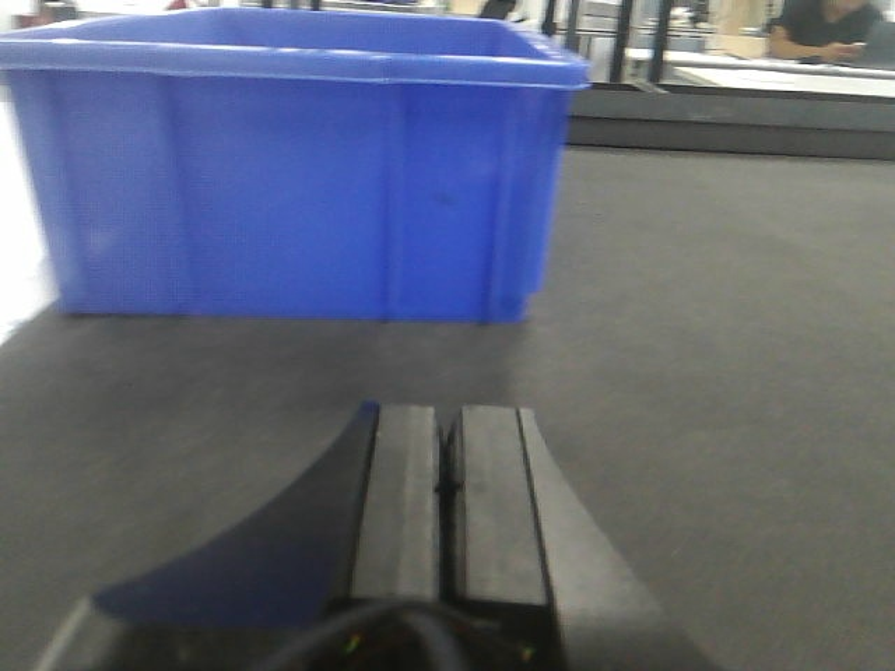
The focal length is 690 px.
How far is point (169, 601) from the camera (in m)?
0.063
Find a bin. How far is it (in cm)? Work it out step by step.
Position in the image: (234, 161)
Edges: (28, 157), (557, 169)
Size in the image = √((557 − 28)² + (169 − 157)²) = 529 px
Physical size ≈ 30.5 cm
Depth = focal length × physical size / size in the image = 690 × 30.5 / 529 = 39.8 cm
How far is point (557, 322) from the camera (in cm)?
47.5
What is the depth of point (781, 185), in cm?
85.3
